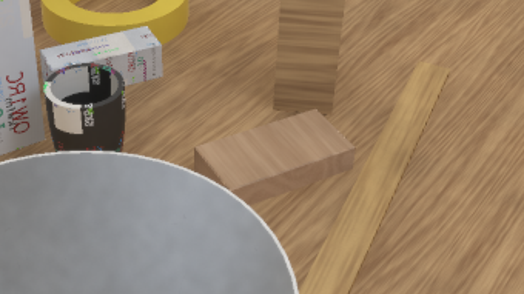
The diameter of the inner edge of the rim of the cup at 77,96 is 3.8 centimetres.
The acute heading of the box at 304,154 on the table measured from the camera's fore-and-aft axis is 57°.
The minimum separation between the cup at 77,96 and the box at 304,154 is 4.2 centimetres.
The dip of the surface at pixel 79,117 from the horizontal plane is 90°.
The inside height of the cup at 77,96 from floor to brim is 5.2 centimetres.
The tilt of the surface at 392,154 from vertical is 90°.
